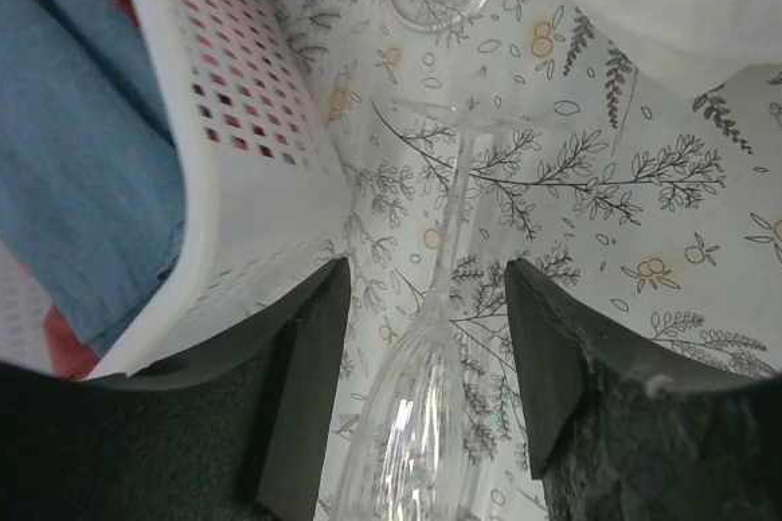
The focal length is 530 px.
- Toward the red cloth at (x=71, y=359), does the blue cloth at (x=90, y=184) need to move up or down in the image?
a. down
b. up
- a.
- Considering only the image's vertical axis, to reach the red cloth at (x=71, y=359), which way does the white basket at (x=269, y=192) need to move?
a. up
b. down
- b.
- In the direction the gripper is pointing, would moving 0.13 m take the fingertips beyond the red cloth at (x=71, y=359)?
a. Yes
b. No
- a.
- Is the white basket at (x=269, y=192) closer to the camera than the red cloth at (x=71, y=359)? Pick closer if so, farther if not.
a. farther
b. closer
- b.
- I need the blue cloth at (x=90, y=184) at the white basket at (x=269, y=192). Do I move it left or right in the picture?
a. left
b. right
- b.
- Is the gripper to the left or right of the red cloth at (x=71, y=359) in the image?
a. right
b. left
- a.
